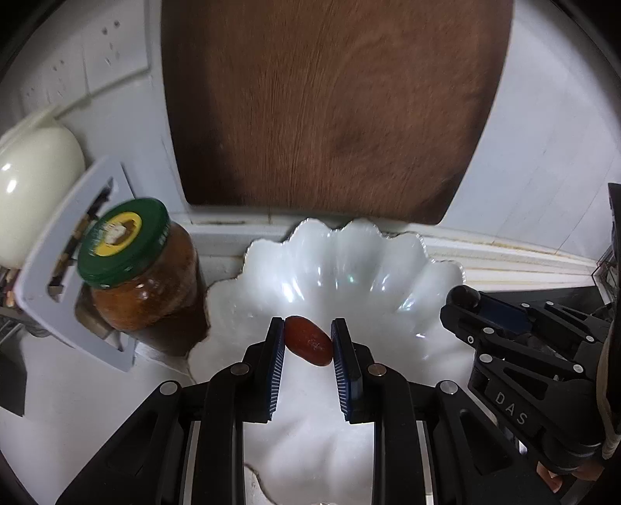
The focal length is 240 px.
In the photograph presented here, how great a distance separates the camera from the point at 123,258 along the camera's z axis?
11.7cm

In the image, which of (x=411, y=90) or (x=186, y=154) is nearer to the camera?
(x=411, y=90)

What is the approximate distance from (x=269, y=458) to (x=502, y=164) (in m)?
0.38

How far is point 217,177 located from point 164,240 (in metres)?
0.09

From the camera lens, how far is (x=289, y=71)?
0.414ft

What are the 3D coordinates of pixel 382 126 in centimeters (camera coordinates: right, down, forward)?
(5.8, -10.6, 15.7)

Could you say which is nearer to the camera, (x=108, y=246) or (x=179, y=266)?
(x=108, y=246)

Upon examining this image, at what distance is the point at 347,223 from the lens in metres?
0.27

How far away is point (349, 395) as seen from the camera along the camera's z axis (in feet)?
0.21

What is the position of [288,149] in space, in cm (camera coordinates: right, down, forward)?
(-1.5, -9.2, 17.7)

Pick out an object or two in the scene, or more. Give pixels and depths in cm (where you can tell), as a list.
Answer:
- wooden cutting board (334, 105): 14.7 cm
- small reddish-brown oval fruit (309, 346): 10.9 cm
- white scalloped bowl (349, 264): 27.2 cm
- white slotted rack (39, 285)
- green-lidded jar (136, 272): 12.2 cm
- cream teapot (35, 183)

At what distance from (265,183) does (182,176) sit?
0.08 m

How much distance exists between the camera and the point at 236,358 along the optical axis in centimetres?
19.1

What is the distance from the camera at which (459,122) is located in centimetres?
14.1

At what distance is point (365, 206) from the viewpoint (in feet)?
0.71

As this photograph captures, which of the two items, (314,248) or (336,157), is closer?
(336,157)

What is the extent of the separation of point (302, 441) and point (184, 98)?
0.989ft

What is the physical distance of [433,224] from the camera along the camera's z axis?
0.23 m
